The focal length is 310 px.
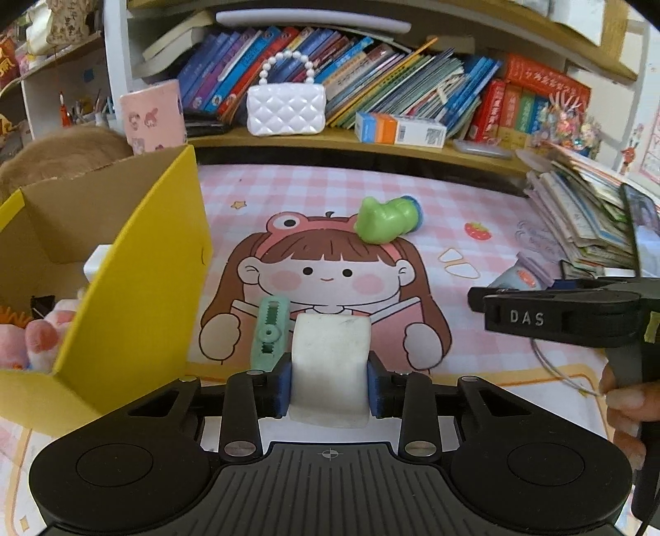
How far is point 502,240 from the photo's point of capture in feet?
1.151

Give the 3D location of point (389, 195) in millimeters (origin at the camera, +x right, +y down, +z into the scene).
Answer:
(79, -122, 406)

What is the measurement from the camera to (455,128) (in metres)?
0.475

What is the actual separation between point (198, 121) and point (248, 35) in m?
0.180

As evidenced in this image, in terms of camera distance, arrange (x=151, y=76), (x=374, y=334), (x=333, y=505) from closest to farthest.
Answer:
(x=333, y=505) → (x=374, y=334) → (x=151, y=76)

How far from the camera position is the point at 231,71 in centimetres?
42.4

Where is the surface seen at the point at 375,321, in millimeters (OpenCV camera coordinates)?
(36, 31, 251)

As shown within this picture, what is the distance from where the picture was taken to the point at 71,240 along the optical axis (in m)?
0.255

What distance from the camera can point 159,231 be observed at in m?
0.169

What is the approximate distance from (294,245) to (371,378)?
220 millimetres

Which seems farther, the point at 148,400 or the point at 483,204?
the point at 483,204

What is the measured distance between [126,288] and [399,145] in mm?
445

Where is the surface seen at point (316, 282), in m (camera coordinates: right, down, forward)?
(-0.014, -0.001, 0.278)

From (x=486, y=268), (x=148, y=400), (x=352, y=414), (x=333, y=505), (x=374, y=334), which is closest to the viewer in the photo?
(x=333, y=505)

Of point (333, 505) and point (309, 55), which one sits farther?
point (309, 55)

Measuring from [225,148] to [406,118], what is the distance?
1.026 ft

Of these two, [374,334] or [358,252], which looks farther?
[358,252]

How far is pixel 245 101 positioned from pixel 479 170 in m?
0.434

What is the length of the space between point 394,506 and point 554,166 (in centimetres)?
53.2

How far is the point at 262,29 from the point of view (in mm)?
376

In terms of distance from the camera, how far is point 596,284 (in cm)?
16.2

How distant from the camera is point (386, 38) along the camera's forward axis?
1.250 feet

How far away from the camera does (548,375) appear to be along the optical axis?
8.35 inches
